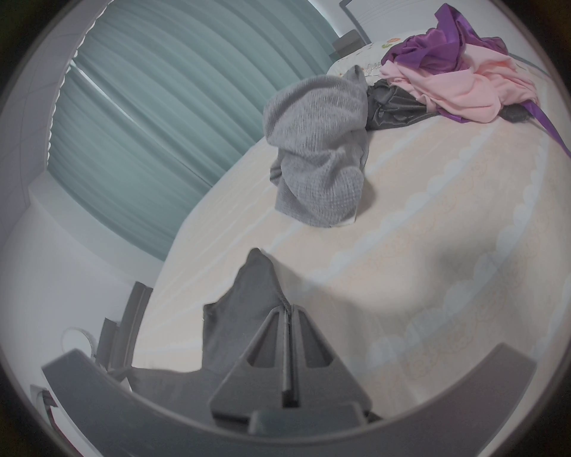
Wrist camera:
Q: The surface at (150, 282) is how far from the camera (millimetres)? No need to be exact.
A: ~1630 mm
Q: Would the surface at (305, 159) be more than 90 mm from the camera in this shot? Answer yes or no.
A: yes
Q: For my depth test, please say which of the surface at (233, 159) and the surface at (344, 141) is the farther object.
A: the surface at (233, 159)
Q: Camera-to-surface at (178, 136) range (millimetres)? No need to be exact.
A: ~974 mm
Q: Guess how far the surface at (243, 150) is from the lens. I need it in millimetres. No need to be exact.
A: ~1135 mm
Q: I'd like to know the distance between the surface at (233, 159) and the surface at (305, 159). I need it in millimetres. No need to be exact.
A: ~1236 mm
